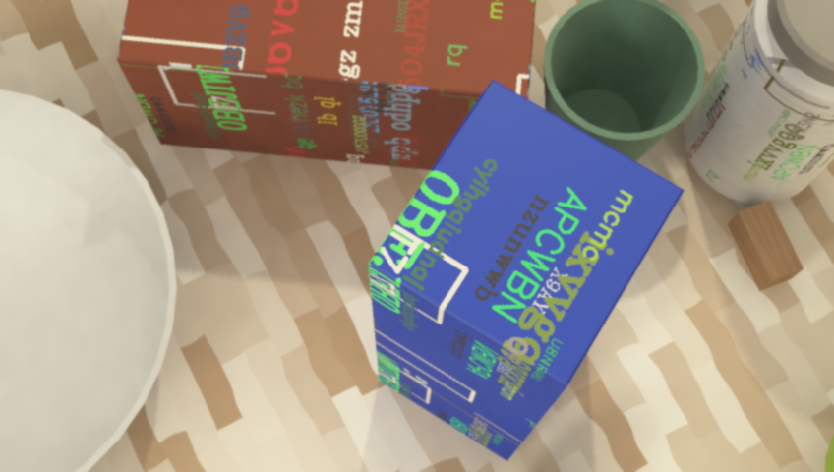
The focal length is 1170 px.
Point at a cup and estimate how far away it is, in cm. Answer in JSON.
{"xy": [623, 72], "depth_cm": 55.6}
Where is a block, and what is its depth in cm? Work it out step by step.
Location: (764, 245)
Opposite edges: (747, 208), (782, 282)
Size in pixels = √((782 - 747)² + (282 - 208)²) = 82 px
Actual size ≈ 3.7 cm
Distance = focal length × actual size / size in pixels = 1170 × 3.7 / 82 = 52.8 cm
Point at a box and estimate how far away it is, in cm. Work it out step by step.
Location: (323, 73)
Opposite edges: (130, 85), (529, 85)
Size in pixels = 529 - 130 = 399 px
Actual size ≈ 17.0 cm
Distance = focal length × actual size / size in pixels = 1170 × 17.0 / 399 = 49.8 cm
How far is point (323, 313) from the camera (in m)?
0.542
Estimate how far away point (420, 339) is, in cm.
39.9
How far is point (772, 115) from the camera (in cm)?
47.1
